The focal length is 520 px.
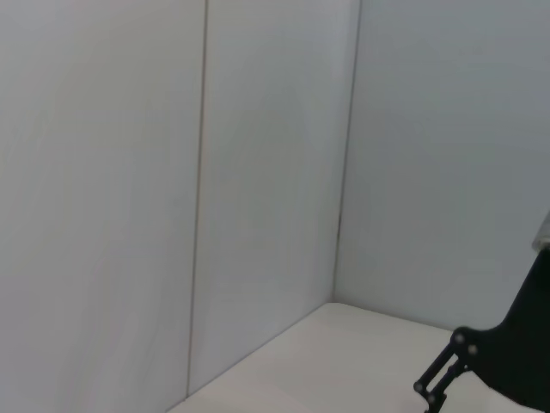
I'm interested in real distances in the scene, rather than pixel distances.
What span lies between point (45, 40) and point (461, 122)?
599 mm

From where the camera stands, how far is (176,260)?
1.616 ft

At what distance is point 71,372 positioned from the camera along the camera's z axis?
0.398 m

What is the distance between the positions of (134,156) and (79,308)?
0.125m

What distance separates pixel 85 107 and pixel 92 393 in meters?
0.224

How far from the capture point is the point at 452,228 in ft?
2.579

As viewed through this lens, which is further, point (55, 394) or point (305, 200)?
point (305, 200)

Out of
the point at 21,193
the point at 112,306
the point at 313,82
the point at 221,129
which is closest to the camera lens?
the point at 21,193

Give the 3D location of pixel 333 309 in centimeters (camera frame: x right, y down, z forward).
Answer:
(10.4, 16.2, 84.5)

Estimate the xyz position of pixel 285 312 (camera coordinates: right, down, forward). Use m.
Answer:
(0.023, 0.145, 0.731)

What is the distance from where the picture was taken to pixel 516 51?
0.722 metres

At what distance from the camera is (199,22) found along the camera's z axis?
0.476m

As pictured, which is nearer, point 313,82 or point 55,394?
point 55,394

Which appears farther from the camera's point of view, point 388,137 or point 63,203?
point 388,137

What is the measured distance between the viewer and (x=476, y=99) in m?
0.752

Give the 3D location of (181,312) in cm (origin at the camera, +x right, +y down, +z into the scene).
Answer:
(-8.5, 10.2, 51.2)

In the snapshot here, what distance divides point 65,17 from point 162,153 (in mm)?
137

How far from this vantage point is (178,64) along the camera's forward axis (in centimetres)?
45.7

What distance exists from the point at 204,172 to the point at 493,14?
0.491m

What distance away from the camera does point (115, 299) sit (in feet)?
1.404

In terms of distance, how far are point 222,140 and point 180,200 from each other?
8.6 centimetres

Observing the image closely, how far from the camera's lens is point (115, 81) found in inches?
15.60

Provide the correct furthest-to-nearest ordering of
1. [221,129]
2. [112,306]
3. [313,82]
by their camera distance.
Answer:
[313,82] → [221,129] → [112,306]
